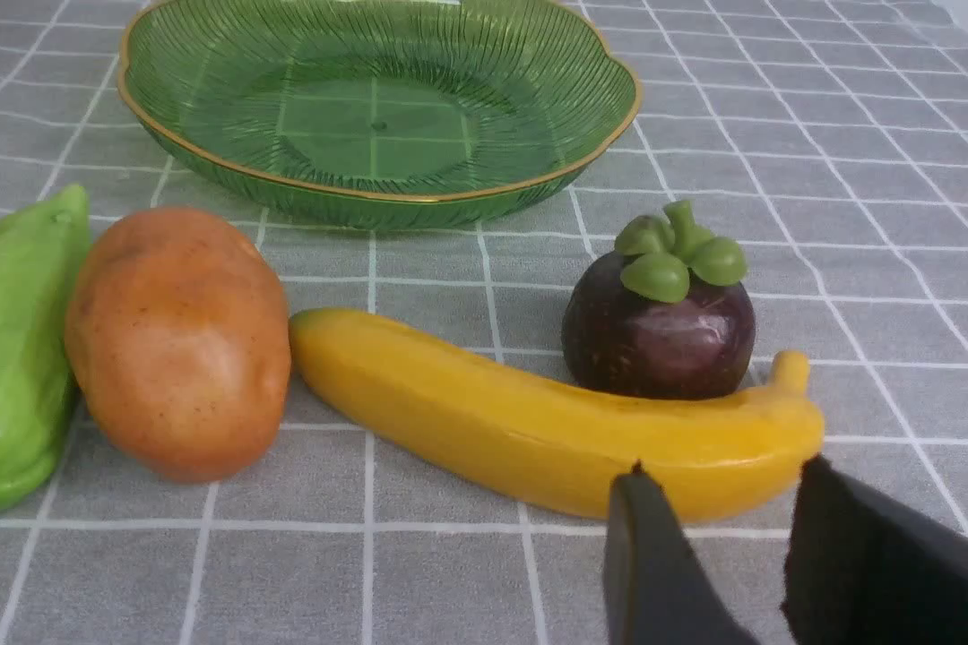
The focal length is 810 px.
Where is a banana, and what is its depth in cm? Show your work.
Position in the image: (540, 437)
Edges: (323, 399), (819, 447)
Span in pixels = √((819 − 323)² + (447 − 399)²) = 498 px
Real span ≈ 15.5 cm
Depth = focal length × real span / span in pixels = 810 × 15.5 / 498 = 25.2 cm
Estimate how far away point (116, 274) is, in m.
0.229
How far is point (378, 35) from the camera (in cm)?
48.1
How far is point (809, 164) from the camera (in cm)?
43.3
